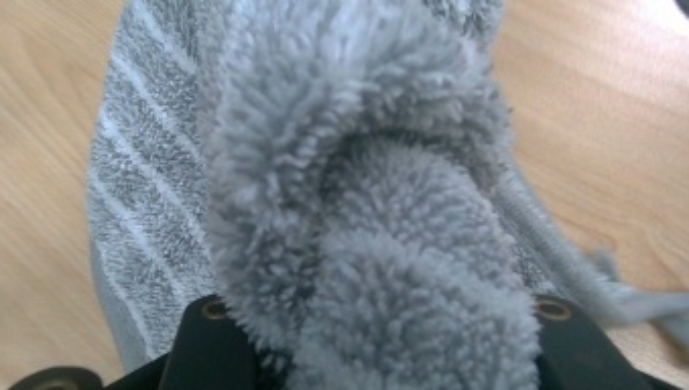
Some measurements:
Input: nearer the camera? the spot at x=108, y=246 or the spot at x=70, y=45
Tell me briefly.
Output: The closer one is the spot at x=108, y=246.
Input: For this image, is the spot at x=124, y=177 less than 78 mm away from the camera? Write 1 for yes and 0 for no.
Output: 0
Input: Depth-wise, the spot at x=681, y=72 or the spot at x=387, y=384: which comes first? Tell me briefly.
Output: Should be the spot at x=387, y=384.
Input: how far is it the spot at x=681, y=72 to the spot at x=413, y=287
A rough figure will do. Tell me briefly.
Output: About 180 mm.
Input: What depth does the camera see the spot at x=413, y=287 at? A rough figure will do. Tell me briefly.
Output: 65 mm, roughly.
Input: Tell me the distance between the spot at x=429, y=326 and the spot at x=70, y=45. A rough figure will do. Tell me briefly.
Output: 205 mm or so.
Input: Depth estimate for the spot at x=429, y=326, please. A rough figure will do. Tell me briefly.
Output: The spot at x=429, y=326 sits about 63 mm away.
